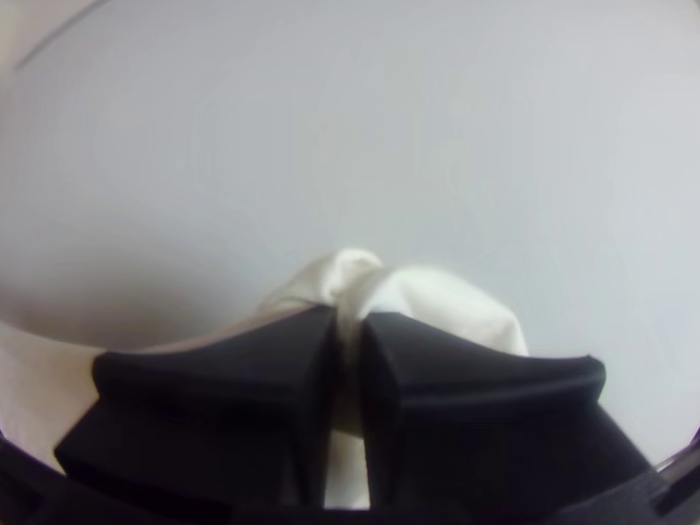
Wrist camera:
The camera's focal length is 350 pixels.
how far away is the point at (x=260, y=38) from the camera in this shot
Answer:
42.1 centimetres
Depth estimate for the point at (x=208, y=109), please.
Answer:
43.6 centimetres
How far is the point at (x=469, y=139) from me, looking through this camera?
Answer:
37.9 centimetres
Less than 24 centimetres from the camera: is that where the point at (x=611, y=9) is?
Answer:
no
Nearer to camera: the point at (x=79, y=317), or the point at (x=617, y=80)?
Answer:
the point at (x=617, y=80)
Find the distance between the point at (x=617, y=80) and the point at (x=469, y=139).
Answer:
26.0 centimetres
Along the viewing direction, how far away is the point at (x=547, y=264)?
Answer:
37.0 centimetres
